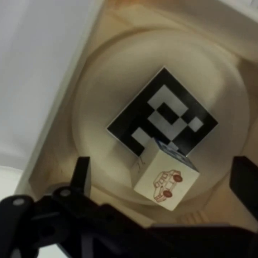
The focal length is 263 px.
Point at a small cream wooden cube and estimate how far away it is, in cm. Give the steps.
Location: (164, 182)
Edge pixels: (137, 160), (188, 190)
Apparent size = √((188 − 137)² + (190 − 160)²) = 59 px
Physical size ≈ 3.6 cm
Distance from the camera = focal length × physical size ÷ apparent size = 263 × 3.6 ÷ 59 = 16.0 cm
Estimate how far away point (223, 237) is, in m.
0.090
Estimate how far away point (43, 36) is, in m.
0.160
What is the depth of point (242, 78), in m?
0.176
